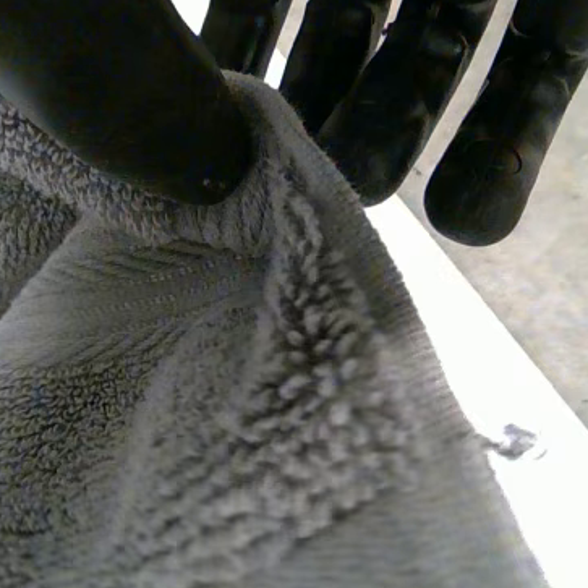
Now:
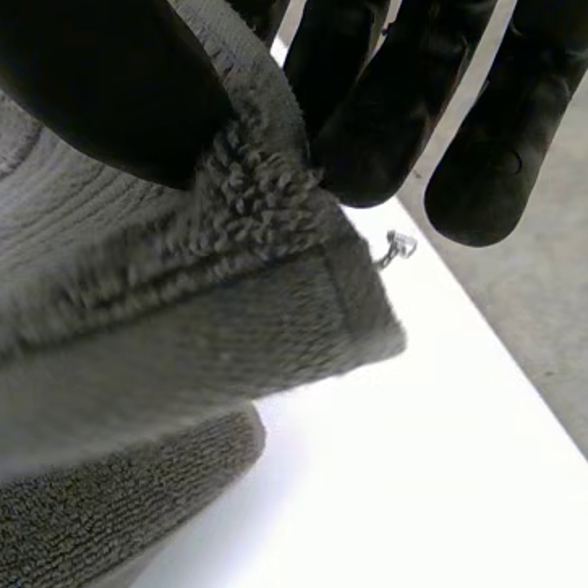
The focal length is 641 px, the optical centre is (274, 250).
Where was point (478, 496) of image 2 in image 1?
[537, 522]
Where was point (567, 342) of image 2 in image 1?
out of view
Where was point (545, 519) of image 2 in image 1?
out of view
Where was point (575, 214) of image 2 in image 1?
out of view
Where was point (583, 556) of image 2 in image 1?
out of view
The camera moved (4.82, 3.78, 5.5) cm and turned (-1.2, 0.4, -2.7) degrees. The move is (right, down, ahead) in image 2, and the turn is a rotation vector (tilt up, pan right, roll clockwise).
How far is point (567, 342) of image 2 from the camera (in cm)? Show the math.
Match in image 1: out of view, so can't triangulate
Depth by eye ≈ 56.4 cm
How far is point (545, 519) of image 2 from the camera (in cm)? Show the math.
Match in image 1: out of view, so can't triangulate
Depth by eye ≈ 46.2 cm
